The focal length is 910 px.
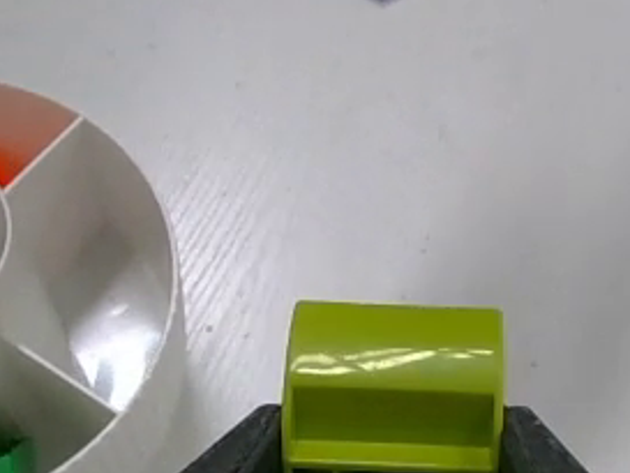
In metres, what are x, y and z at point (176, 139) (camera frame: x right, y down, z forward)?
(-0.061, -0.042, 0.422)

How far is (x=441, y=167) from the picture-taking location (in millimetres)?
427

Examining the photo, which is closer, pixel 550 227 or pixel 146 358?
pixel 146 358

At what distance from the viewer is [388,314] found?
0.440ft

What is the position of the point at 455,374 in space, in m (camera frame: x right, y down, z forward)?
(0.020, 0.020, 0.126)

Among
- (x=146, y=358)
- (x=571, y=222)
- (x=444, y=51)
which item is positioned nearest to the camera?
(x=146, y=358)

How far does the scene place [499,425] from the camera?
0.13m

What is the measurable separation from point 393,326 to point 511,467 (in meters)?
0.03

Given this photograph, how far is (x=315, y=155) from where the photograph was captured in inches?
16.70

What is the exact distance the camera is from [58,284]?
13.66 inches

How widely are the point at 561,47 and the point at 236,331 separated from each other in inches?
9.14

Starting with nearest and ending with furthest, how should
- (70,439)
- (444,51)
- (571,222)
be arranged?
(70,439) → (571,222) → (444,51)

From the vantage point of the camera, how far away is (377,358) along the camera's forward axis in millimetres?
129

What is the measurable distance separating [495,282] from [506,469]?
0.947 ft

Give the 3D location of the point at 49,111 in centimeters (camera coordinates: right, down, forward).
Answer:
(-8.6, -4.0, 31.5)

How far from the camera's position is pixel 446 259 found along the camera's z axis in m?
0.40

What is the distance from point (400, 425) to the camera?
12.8 cm

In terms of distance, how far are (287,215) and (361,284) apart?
0.05m

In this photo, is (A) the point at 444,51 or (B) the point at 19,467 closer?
(B) the point at 19,467

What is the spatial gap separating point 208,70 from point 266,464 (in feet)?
1.12

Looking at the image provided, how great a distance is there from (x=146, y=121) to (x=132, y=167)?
0.13 m

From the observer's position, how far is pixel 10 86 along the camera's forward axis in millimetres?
312

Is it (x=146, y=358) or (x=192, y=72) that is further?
(x=192, y=72)
